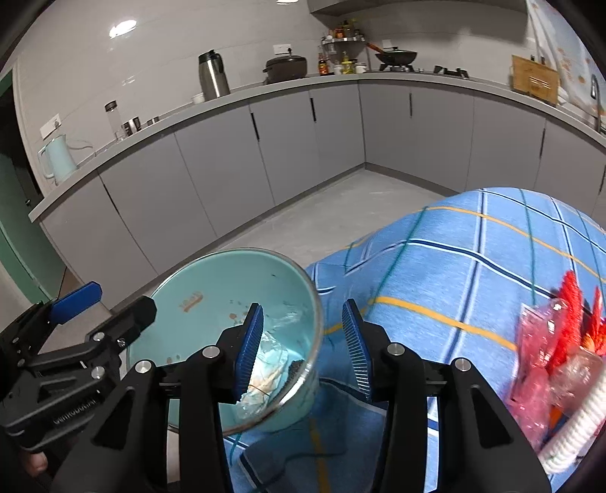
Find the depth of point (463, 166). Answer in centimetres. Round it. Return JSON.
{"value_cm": 107}

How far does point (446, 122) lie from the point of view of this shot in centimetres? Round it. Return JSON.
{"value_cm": 100}

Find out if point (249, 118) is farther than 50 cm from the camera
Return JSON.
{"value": true}

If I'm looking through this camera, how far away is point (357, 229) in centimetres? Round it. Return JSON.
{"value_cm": 125}

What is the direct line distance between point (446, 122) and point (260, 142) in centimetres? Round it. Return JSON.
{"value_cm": 107}

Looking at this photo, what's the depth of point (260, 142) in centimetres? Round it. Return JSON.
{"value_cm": 113}

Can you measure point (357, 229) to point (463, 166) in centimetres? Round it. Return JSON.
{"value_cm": 78}

